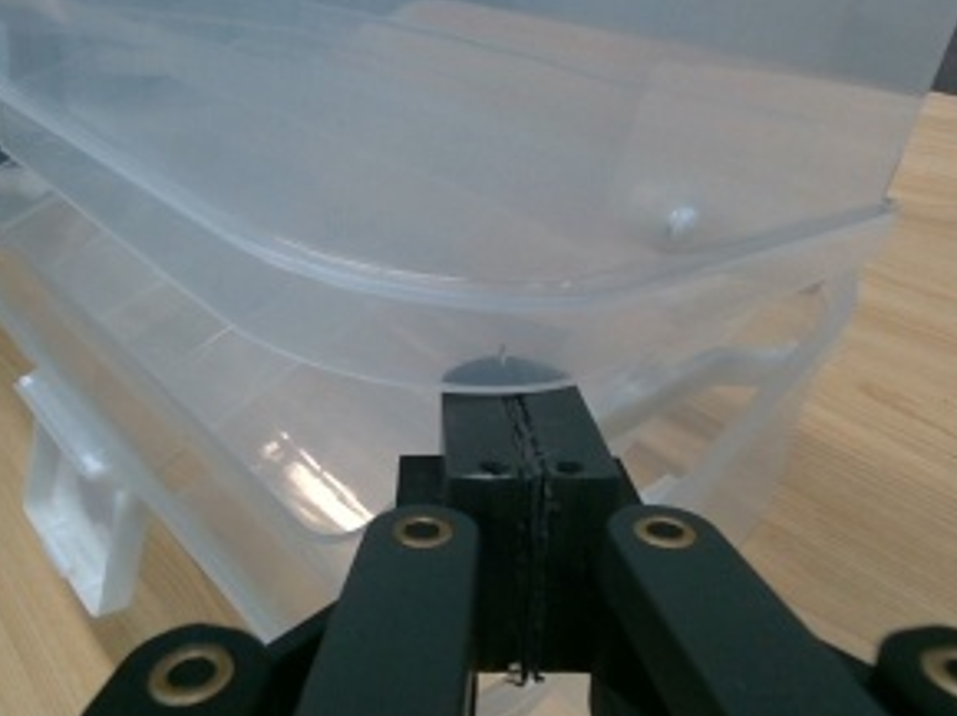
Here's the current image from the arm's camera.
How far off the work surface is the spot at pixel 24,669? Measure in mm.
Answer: ~0 millimeters
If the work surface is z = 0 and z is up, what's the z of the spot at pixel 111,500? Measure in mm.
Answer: ~77 millimeters
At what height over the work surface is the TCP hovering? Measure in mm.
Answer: ~158 millimeters
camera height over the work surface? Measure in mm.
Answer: ~244 millimeters
